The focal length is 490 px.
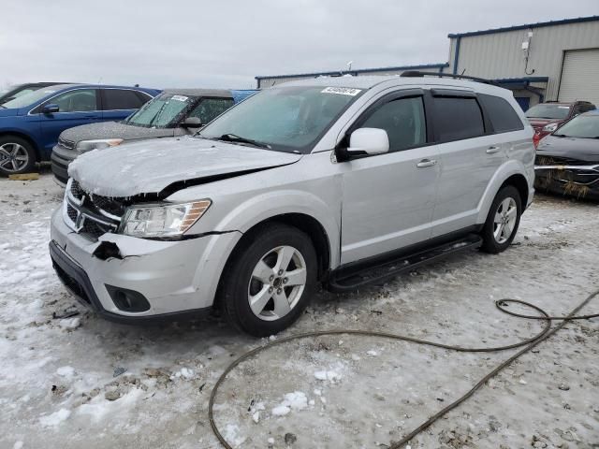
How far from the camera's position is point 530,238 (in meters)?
6.09

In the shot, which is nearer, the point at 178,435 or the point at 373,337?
the point at 178,435

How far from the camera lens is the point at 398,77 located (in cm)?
409

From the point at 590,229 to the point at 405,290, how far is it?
12.5 feet

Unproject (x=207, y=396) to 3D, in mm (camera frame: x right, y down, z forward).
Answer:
(-517, 962, 2742)

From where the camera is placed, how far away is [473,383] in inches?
115

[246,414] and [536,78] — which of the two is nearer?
[246,414]

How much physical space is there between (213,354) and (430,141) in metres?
2.49

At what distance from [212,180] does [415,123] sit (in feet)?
6.54

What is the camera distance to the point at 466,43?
23.7m

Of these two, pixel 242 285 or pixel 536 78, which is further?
pixel 536 78

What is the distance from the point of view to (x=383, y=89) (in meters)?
3.86

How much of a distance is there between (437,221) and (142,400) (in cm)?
285

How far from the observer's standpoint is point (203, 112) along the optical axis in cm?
768

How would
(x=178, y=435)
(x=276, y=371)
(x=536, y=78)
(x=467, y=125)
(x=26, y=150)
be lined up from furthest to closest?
(x=536, y=78)
(x=26, y=150)
(x=467, y=125)
(x=276, y=371)
(x=178, y=435)

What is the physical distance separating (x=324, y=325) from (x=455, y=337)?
93cm

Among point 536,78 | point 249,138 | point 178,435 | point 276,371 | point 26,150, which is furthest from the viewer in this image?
point 536,78

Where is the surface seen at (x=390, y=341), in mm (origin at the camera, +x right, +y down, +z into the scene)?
(630, 811, 3381)

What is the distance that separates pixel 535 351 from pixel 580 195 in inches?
232

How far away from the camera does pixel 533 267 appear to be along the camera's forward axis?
5.00 metres

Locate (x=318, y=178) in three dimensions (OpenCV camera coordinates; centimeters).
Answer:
(13, -31, 332)

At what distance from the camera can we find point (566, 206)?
8.16 m

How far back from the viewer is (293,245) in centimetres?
326
